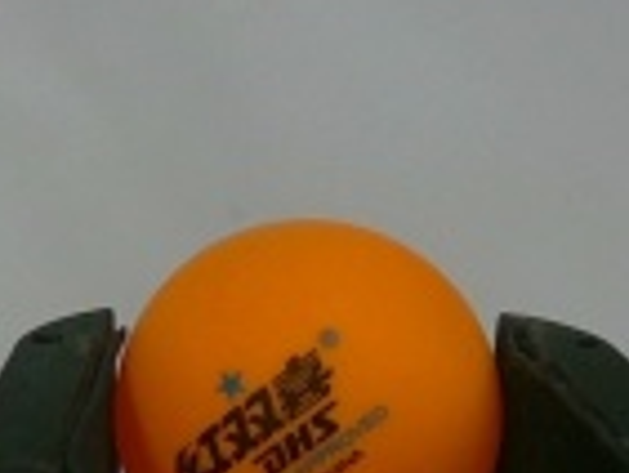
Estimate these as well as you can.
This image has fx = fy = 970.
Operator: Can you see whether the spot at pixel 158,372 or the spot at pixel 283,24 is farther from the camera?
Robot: spot at pixel 283,24
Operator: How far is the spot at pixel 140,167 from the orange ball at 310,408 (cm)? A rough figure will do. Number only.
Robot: 13
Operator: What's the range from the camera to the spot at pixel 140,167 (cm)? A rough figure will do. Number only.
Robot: 19
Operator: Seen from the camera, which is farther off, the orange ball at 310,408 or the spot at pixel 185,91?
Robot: spot at pixel 185,91
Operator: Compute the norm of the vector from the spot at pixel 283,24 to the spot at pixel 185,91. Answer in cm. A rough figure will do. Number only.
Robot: 3
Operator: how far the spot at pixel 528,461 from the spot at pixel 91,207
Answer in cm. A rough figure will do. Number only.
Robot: 12
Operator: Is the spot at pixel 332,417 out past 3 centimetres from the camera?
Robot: Yes
